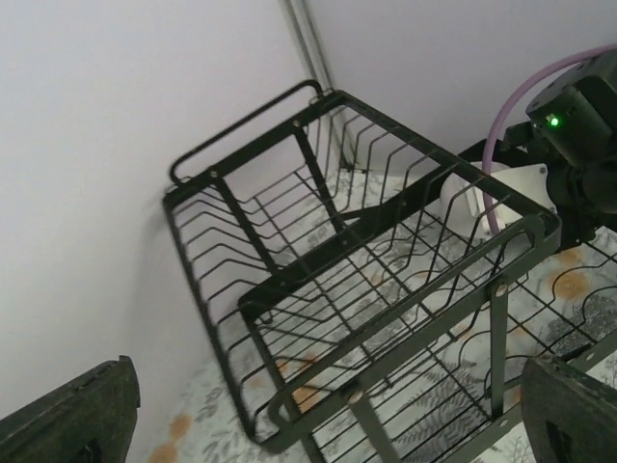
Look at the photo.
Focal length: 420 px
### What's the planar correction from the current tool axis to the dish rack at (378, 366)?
28 mm right, 83 mm down

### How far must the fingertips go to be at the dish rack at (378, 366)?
around 129 mm

